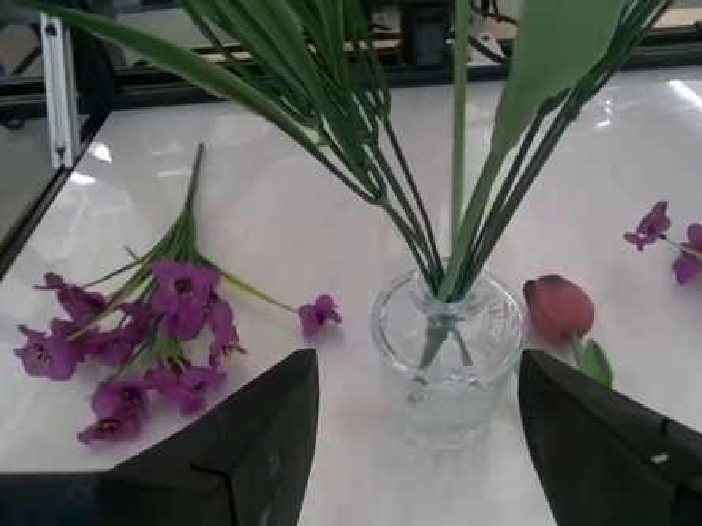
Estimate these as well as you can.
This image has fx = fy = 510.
How far should the end effector advance along its axis to be level with the maroon tulip at (558, 308) in centimetres? Use a full sentence.
=> Along the tool axis, the maroon tulip at (558, 308) sits beyond the tool tip by 18.2 centimeters.
Before grasping the maroon tulip at (558, 308), should you move the gripper right?
=> Yes
